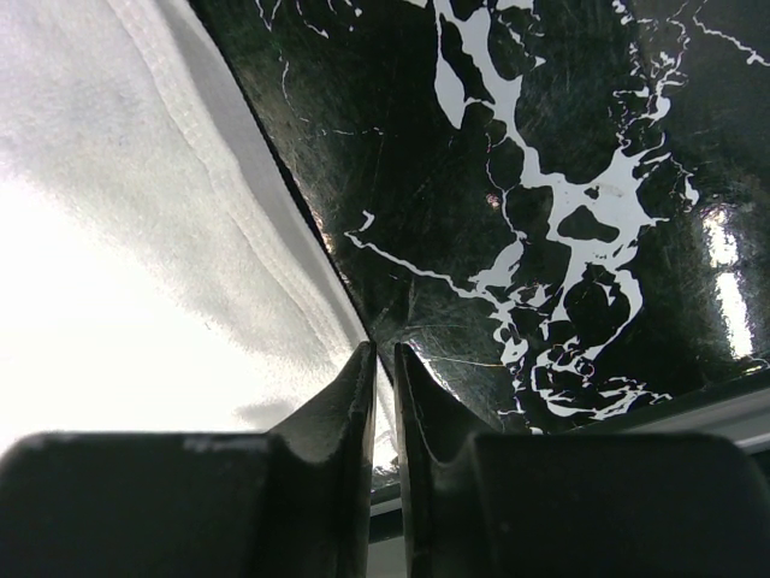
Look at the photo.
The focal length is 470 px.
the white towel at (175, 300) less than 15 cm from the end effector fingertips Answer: Yep
